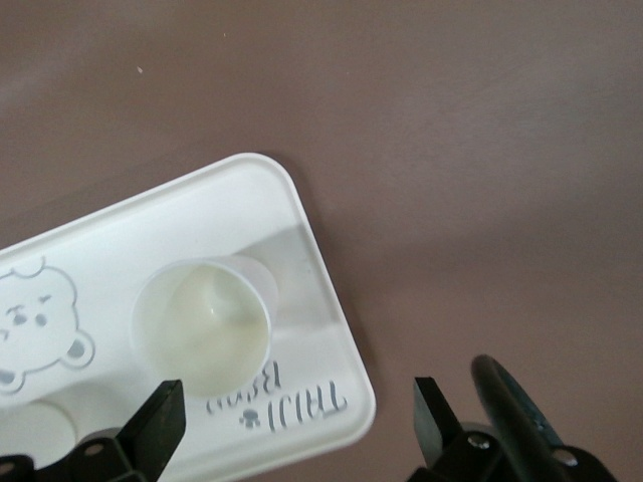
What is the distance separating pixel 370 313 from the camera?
11.22 inches

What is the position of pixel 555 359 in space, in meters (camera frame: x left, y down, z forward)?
(-0.168, 0.086, 0.281)

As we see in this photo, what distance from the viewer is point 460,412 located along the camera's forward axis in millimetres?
289

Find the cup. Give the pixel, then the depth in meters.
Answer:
(201, 326), 0.288 meters

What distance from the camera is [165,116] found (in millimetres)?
276

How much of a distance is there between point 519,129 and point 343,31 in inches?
5.43

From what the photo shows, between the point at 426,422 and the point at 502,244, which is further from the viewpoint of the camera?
the point at 502,244

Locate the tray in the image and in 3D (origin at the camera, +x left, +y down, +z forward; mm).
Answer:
[151,230], at (127, -9, 284)

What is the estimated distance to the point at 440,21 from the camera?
0.850 ft

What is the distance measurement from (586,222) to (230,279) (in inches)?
10.04

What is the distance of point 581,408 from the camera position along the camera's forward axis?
11.16 inches

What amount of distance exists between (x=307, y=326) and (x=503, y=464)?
0.198m

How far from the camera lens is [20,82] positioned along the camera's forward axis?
279 millimetres

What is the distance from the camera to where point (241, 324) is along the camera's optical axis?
0.944 ft

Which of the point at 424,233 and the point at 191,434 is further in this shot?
the point at 191,434

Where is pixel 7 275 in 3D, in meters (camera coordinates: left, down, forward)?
(0.242, 0.025, 0.295)

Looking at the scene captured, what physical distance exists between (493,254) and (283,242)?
150 mm

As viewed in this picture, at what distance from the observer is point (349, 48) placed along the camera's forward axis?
0.867ft

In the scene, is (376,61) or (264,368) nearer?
(376,61)
